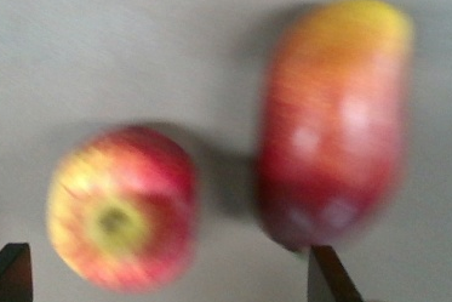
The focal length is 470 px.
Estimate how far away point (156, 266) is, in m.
0.20
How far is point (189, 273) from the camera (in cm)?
26.7
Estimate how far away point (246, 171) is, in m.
0.26
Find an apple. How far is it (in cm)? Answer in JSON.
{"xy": [120, 201], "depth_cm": 19.9}
